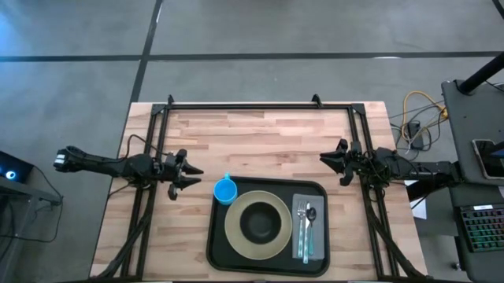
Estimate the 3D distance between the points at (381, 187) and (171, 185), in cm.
75.0
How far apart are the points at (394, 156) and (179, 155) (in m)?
0.719
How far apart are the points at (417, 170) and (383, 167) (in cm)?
15.6
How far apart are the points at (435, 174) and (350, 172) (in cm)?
33.1
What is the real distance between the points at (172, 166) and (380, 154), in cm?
65.9
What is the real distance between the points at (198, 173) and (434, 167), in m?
0.814
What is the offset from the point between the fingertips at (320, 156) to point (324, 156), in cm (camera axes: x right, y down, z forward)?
1.6, -0.2, 0.6
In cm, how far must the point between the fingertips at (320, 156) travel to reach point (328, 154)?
3.2
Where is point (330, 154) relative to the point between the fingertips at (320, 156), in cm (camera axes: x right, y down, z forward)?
3.6, -0.8, 0.0
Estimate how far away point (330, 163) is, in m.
0.863
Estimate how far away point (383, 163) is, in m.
0.776
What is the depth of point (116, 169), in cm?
84.1
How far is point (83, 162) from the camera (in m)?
0.827
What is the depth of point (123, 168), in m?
0.845
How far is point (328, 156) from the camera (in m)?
0.886
